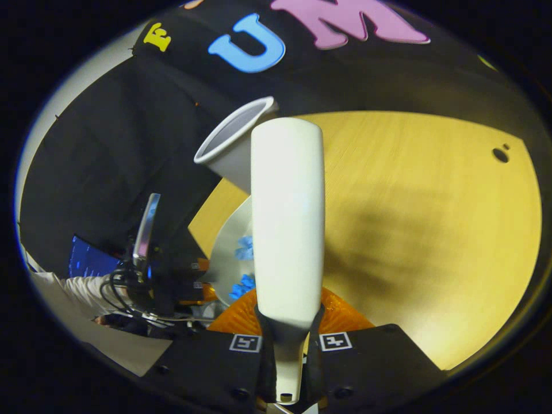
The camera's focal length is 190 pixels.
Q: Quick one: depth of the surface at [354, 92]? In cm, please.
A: 39.9 centimeters
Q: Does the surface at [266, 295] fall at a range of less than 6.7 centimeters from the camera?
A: No
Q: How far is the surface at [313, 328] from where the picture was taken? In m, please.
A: 0.075 meters
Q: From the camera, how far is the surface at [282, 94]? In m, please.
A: 0.557 meters
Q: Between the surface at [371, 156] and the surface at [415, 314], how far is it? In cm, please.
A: 35.6 centimeters
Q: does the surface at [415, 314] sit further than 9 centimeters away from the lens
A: Yes
